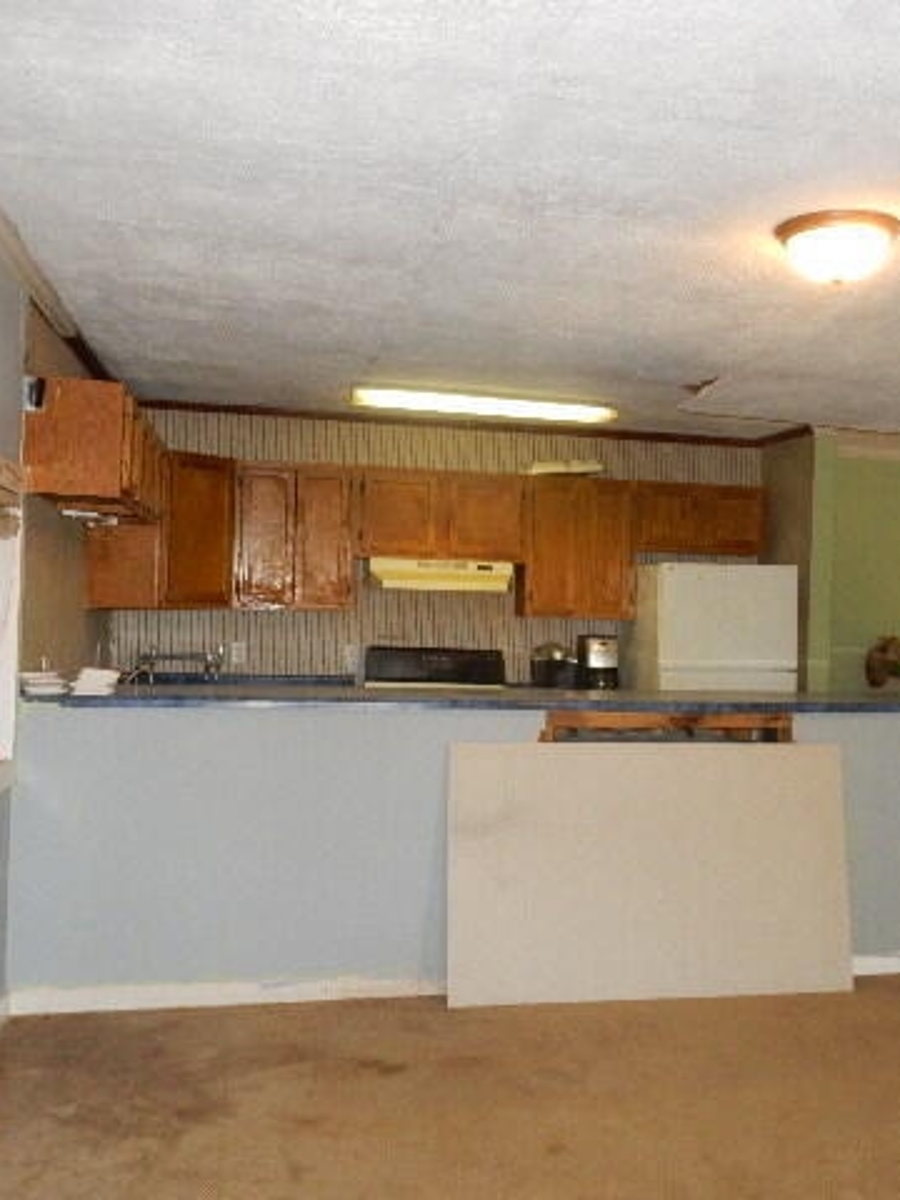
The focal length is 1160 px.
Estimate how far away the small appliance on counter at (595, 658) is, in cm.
658.2
